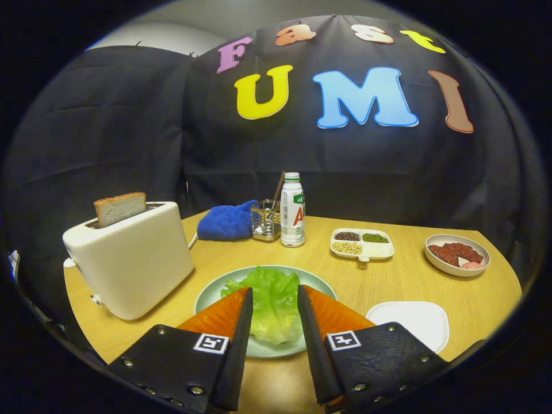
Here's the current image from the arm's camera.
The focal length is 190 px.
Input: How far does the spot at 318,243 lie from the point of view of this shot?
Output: About 49 cm
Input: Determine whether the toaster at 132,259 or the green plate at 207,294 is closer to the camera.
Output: The toaster
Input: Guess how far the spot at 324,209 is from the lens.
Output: About 69 cm
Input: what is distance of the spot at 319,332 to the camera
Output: About 7 cm
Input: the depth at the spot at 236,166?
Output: About 84 cm
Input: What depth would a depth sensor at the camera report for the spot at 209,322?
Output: About 8 cm
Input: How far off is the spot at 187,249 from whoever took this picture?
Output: About 32 cm
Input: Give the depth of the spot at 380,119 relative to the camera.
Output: About 49 cm
